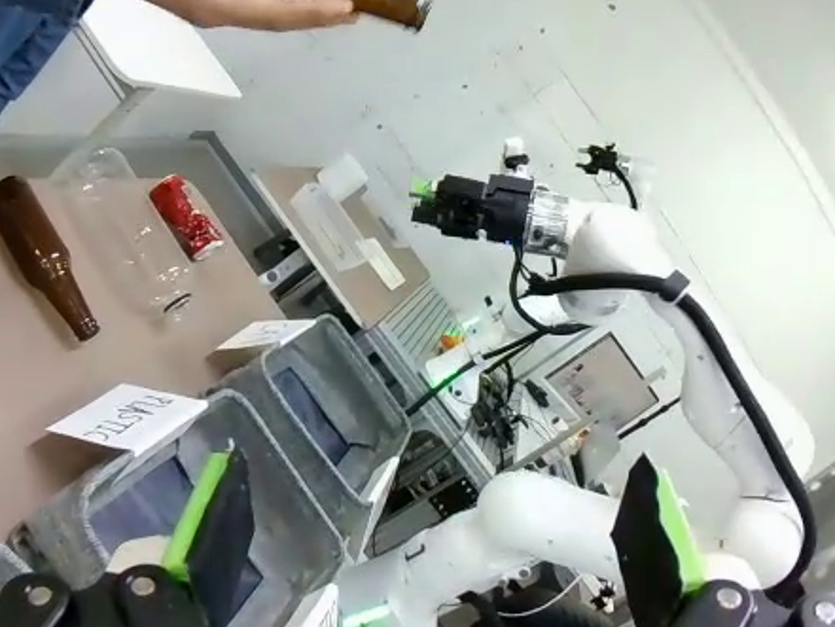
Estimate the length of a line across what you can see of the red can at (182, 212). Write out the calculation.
Actual size ≈ 12.4 cm
Edge pixels: (160, 180), (207, 247)
Size in pixels = √((207 − 160)² + (247 − 180)²) = 82 px
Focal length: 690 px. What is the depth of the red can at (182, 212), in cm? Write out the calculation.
Depth = focal length × actual size ÷ size in pixels = 690 × 12.4 ÷ 82 = 104.3 cm
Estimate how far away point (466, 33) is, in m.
3.131
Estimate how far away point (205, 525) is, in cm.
11.4
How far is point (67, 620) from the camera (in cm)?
8.7
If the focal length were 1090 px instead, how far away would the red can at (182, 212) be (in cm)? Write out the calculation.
Depth = focal length × actual size ÷ size in pixels = 1090 × 12.4 ÷ 82 = 164.8 cm
